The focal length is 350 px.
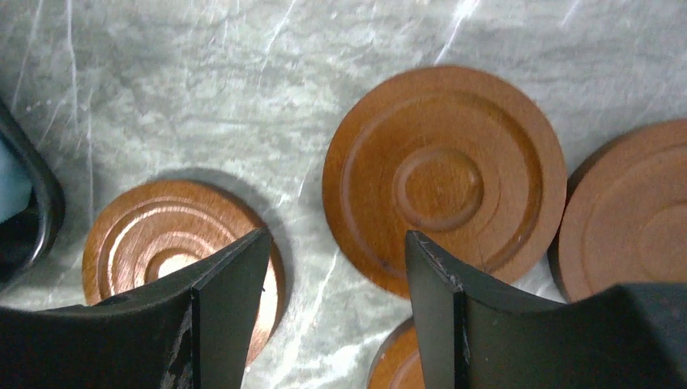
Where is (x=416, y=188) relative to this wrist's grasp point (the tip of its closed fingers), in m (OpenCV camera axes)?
(0.037, -0.021, 0.015)

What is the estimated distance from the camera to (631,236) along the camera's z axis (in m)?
0.155

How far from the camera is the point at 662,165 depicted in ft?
0.489

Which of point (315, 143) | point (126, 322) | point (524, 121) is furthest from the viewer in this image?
point (315, 143)

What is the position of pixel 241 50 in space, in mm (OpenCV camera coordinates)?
(-54, -71, 175)

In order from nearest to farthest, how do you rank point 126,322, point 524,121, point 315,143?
point 126,322 → point 524,121 → point 315,143

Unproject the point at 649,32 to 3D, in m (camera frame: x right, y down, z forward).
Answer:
(0.132, -0.071, 0.153)

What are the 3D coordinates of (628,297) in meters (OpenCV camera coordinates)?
(0.027, 0.010, 0.034)

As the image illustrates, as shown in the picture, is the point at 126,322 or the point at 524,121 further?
the point at 524,121

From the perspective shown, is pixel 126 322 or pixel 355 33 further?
pixel 355 33

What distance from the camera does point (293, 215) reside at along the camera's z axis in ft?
0.593

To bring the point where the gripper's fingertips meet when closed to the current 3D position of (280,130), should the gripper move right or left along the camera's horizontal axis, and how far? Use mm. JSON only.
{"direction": "left", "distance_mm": 29}

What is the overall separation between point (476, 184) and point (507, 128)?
2.8 cm

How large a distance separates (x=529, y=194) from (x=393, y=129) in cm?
6.8

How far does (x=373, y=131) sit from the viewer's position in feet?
0.534

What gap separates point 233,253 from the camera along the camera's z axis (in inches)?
4.46

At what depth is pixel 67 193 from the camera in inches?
7.68

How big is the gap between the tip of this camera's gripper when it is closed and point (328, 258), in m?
0.036

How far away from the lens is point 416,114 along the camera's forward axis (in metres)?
0.160

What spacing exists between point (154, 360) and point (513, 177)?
14.9cm

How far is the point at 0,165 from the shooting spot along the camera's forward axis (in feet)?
0.548

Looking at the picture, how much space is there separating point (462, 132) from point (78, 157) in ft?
0.666

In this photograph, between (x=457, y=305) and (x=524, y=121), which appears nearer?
(x=457, y=305)

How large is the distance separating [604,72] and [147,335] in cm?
19.5

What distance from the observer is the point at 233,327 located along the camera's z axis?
0.105 metres

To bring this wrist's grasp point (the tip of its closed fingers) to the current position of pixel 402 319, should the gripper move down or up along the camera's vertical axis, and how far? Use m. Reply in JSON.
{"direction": "down", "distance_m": 0.046}
